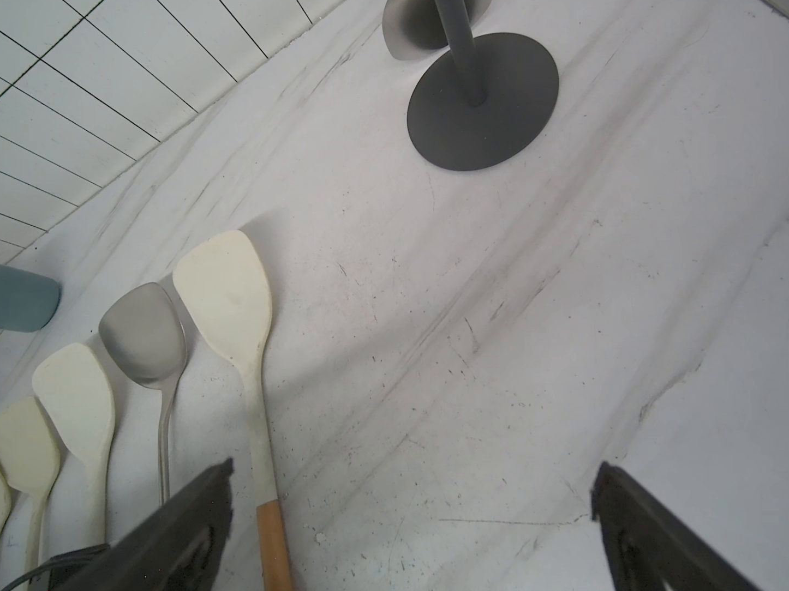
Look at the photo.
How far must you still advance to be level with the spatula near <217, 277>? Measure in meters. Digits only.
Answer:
0.252
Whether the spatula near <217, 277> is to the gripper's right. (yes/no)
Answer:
no
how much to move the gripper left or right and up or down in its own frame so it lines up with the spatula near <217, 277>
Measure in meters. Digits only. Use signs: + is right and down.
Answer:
[-0.194, 0.071]
